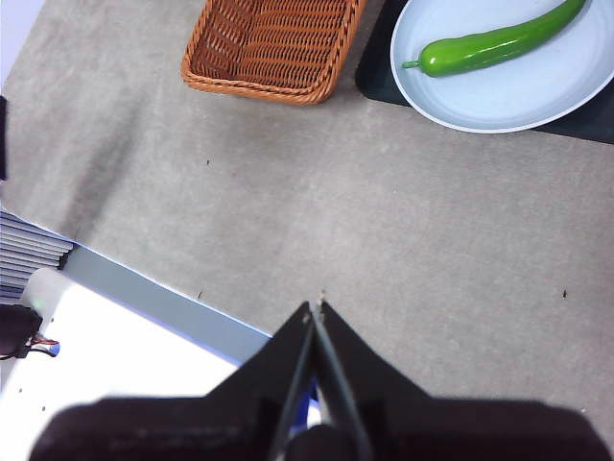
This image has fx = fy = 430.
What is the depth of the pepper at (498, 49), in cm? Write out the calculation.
Real size: about 2.8 cm
Edges: (493, 30), (502, 61)
Size in the image = sqrt((502 - 493)^2 + (61 - 30)^2) = 32 px
Distance from the camera = focal length * real size / size in the image = 430 * 2.8 / 32 = 37.6 cm
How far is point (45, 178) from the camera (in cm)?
63.5
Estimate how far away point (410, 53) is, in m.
0.423
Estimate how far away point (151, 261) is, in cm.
51.4
